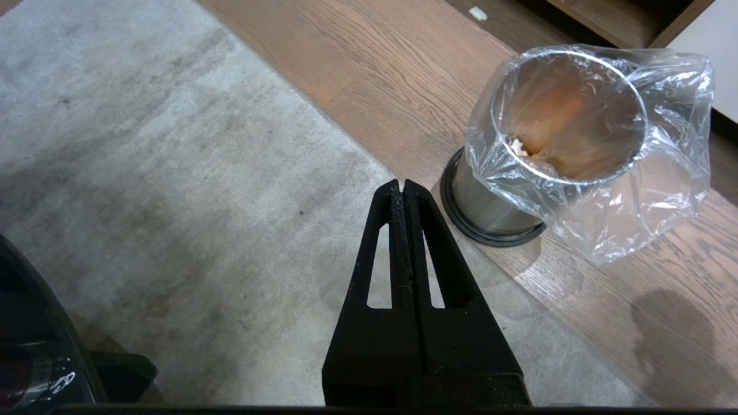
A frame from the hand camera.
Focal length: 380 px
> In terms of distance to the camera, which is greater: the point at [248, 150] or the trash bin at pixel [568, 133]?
That would be the point at [248, 150].
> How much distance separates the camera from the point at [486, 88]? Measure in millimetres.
Its depth is about 506 mm.
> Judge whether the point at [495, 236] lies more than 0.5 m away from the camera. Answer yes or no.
Yes.
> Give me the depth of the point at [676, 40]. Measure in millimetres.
About 640 mm.
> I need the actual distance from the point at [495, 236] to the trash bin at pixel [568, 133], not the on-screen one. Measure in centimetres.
I'd say 22.9 cm.
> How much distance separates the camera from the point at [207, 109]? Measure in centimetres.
About 84.9 cm.
